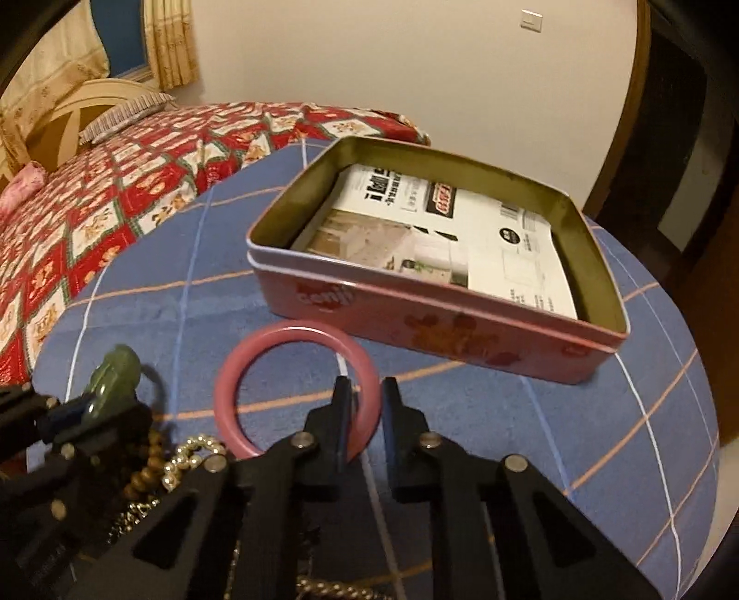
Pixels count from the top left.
Which one's nearer, the point at (471, 124) or the point at (237, 483)?
1: the point at (237, 483)
2: the point at (471, 124)
Answer:
1
Who's closer to the camera, the point at (338, 555) or the point at (235, 430)?
1: the point at (235, 430)
2: the point at (338, 555)
Answer:
2
Is the point at (287, 482) nearer the camera than the point at (407, 538), or is it the reverse?
1: the point at (287, 482)
2: the point at (407, 538)
Answer:
1
What's the camera's distance to the point at (213, 442)?
1: 0.43 m
2: 0.17 m
3: 0.27 m
4: 0.11 m
Answer:
4
